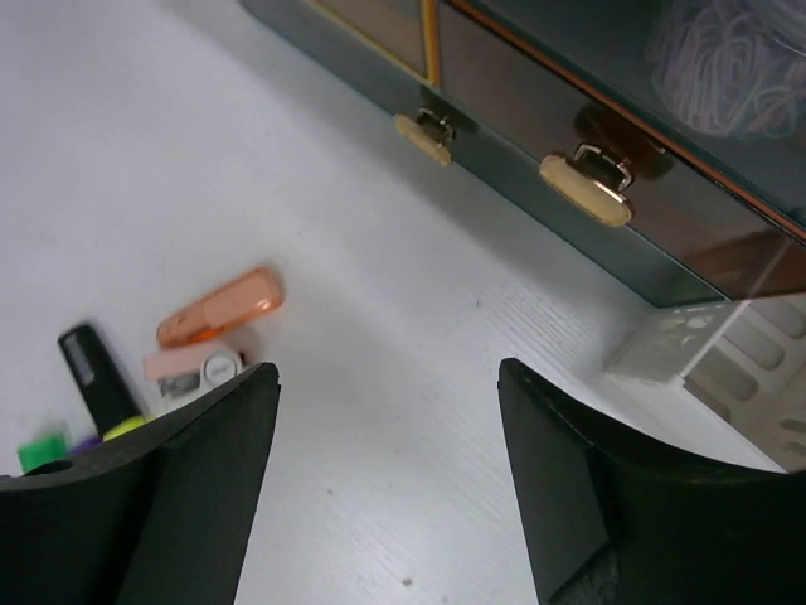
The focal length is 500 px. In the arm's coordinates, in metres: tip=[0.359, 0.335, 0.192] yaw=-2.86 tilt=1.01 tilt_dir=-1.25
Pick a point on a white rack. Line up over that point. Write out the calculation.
White rack: pixel (704, 352)
Where the gripper would land: (414, 371)
Error right in the image ≈ 0.127 m
Error up in the image ≈ 0.006 m
Image right, in the arm's axes = (cos(yaw), sin(yaw)) = (cos(-2.86), sin(-2.86)) = (-0.961, -0.278)
Image up, in the arm's axes = (-sin(yaw), cos(yaw)) = (0.278, -0.961)
Move = error right · image right + error up · image up = 0.127 · (-0.961, -0.278) + 0.006 · (0.278, -0.961) = (-0.120, -0.041) m
New position = tip + move = (0.359, 0.335) + (-0.120, -0.041) = (0.239, 0.294) m
Length of the move = √((-0.120)² + (-0.041)²) = 0.127 m
Already lined up (within 0.02 m)? 0.127 ≥ 0.02, so no
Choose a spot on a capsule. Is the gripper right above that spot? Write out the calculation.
Capsule: pixel (221, 309)
Where the gripper would land: (414, 371)
Error right in the image ≈ -0.119 m
Error up in the image ≈ 0.039 m
Image right, in the arm's axes = (cos(yaw), sin(yaw)) = (cos(-2.86), sin(-2.86)) = (-0.961, -0.278)
Image up, in the arm's axes = (-sin(yaw), cos(yaw)) = (0.278, -0.961)
Move = error right · image right + error up · image up = -0.119 · (-0.961, -0.278) + 0.039 · (0.278, -0.961) = (0.125, -0.004) m
New position = tip + move = (0.359, 0.335) + (0.125, -0.004) = (0.484, 0.331) m
Length of the move = √(0.125² + (-0.004)²) = 0.125 m
Lined up (within 0.02 m)? 0.125 ≥ 0.02, so no
